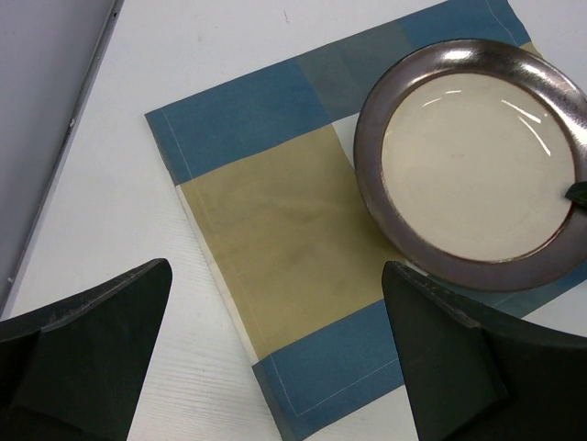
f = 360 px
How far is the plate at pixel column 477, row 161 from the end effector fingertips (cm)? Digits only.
26.0
